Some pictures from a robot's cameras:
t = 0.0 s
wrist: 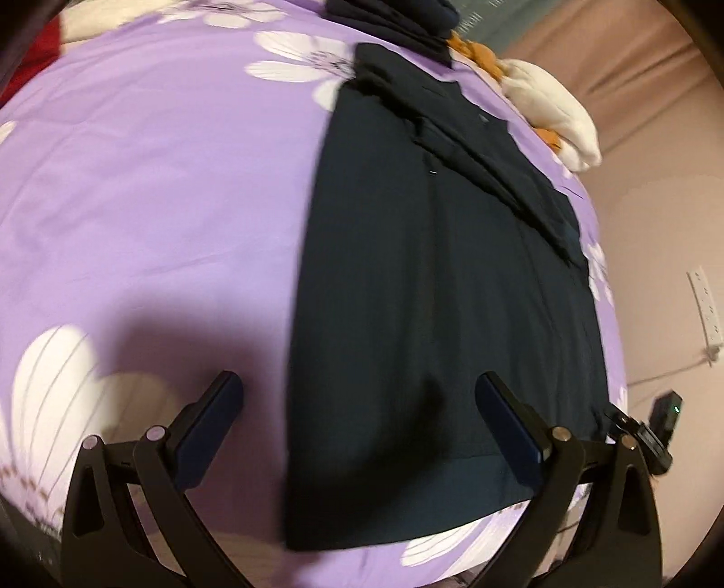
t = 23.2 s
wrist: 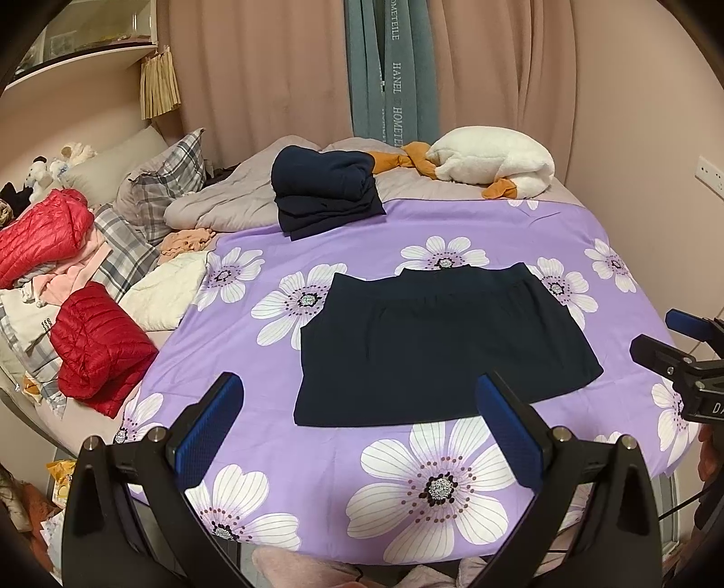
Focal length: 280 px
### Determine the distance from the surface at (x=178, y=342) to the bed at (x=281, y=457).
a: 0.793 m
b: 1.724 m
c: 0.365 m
c

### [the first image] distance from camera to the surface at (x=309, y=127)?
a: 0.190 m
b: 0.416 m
a

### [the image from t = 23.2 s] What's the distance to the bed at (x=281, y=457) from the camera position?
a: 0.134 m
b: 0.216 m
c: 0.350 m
c

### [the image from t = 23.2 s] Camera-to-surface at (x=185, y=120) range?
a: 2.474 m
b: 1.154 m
b

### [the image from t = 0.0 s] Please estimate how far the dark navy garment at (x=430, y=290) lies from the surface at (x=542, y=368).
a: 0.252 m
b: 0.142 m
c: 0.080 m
b

